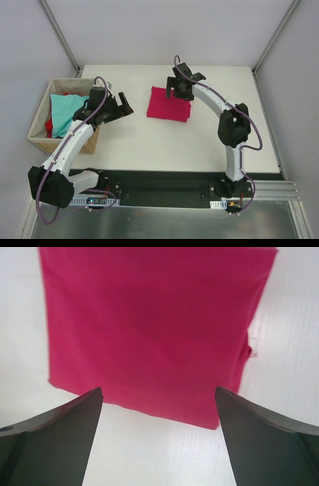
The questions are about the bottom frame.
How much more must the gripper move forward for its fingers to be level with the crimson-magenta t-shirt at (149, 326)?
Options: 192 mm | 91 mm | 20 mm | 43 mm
91 mm
